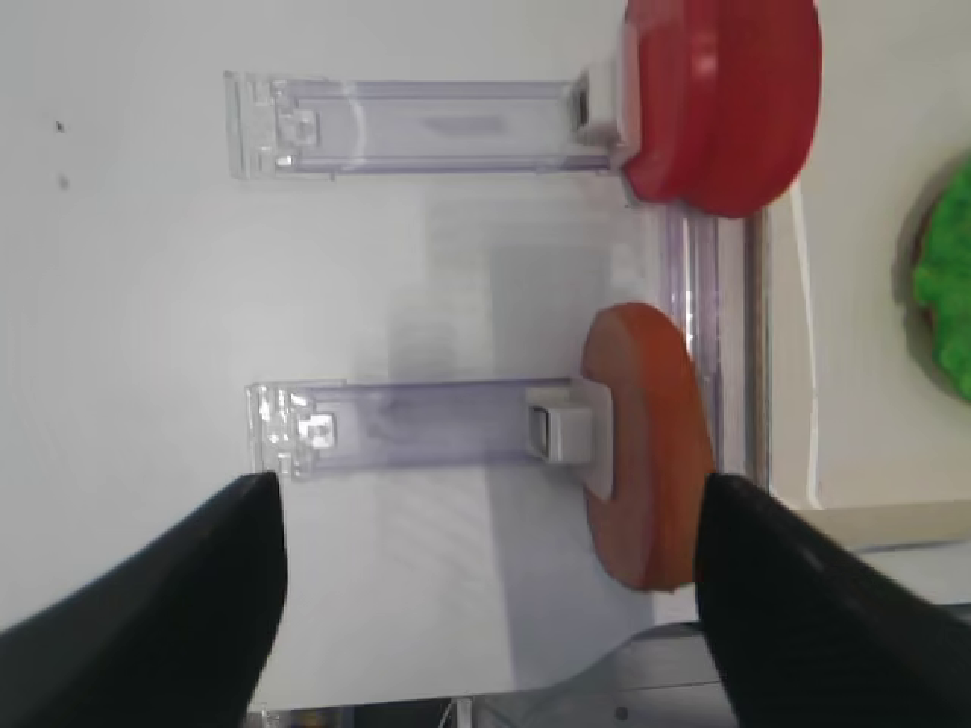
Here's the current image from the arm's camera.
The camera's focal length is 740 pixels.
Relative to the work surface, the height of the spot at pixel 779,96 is 3.1 inches.
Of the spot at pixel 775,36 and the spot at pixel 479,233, the spot at pixel 479,233 is lower.
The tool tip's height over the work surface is 7.0 inches.
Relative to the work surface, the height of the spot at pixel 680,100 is 2.9 inches.
